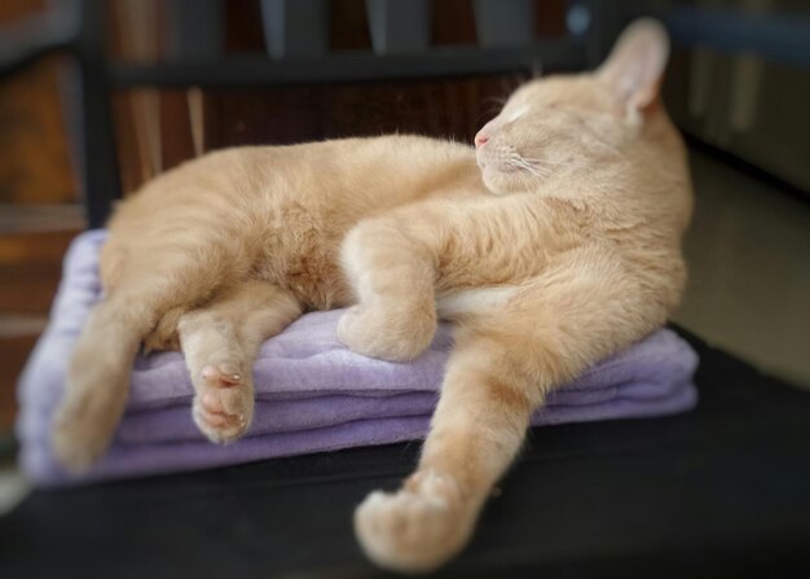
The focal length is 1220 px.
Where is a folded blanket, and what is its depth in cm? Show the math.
Pixel: (302, 391)
Endpoints: (22, 391), (695, 391)
Span in pixels = 695 - 22 = 673 px
Physical span ≈ 39.8 cm
Depth = focal length · physical span / span in pixels = 1220 · 39.8 / 673 = 72.1 cm
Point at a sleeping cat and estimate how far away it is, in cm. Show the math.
Pixel: (400, 270)
Endpoints: (69, 373), (690, 197)
Span in pixels = √((690 - 69)² + (373 - 197)²) = 645 px
Physical span ≈ 41.6 cm
Depth = focal length · physical span / span in pixels = 1220 · 41.6 / 645 = 78.7 cm
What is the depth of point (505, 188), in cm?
79.8
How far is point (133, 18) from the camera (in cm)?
79.6
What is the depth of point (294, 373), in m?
0.722
